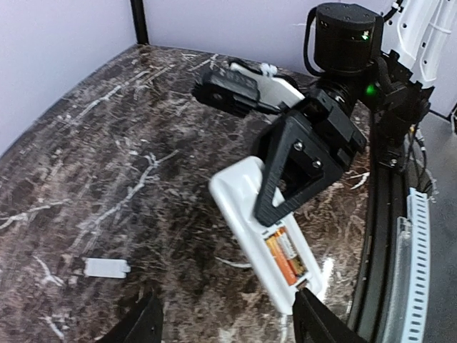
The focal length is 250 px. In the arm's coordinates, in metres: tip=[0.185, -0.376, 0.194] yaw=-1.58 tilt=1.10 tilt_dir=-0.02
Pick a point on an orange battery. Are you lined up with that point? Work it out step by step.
Orange battery: pixel (275, 250)
Going straight down, the gripper lands at: (223, 326)
Error right in the picture: about 0.039 m
Error up in the picture: about 0.049 m
Picture right, in the arm's axes = (cos(yaw), sin(yaw)) = (cos(-1.58), sin(-1.58)) = (-0.009, -1.000)
Picture up, in the arm's axes = (-sin(yaw), cos(yaw)) = (1.000, -0.009)
Move = error right * picture right + error up * picture up = 0.039 * (-0.009, -1.000) + 0.049 * (1.000, -0.009) = (0.049, -0.039) m
Goal = tip + move = (0.185, -0.376) + (0.049, -0.039) = (0.234, -0.415) m
Length of the move = sqrt(0.049^2 + (-0.039)^2) = 0.063 m
Lined up (within 0.02 m)? 0.063 >= 0.02, so no
